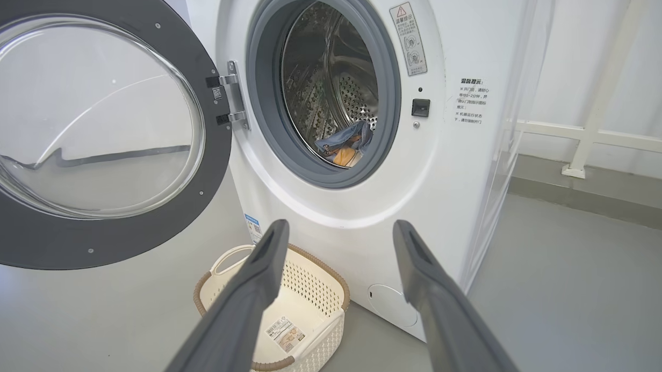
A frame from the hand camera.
(1) How much distance lies between pixel (624, 116) and the clothes seen at (346, 145), point to point? Answer in millimeters. No need to be exact.
Solution: approx. 844 millimeters
(2) I'm trying to figure out if the white railing seen at (585, 137) or the clothes seen at (346, 145) is closer to the camera. Which?
Solution: the clothes
(3) Length of the straight line joining pixel (592, 238) and the white railing seen at (585, 137)? Answer in millimeters. No need to be exact.
Solution: approx. 308 millimeters
(4) Of pixel (93, 305) and pixel (136, 7), which sits deeper in the scene?
Solution: pixel (93, 305)
(5) distance camera pixel (551, 256)
Answer in millimeters. No need to be exact.
Solution: approx. 663 millimeters
(6) How far from pixel (569, 219) is pixel (249, 22)? Answer in millimeters. No need to be exact.
Solution: approx. 1019 millimeters
(7) depth check: pixel (249, 22) beyond pixel (624, 116)? Answer yes or no.
Solution: no
(8) Measure pixel (136, 7) to pixel (93, 305), straight line. Answer in millimeters. No need to be exact.
Solution: approx. 714 millimeters
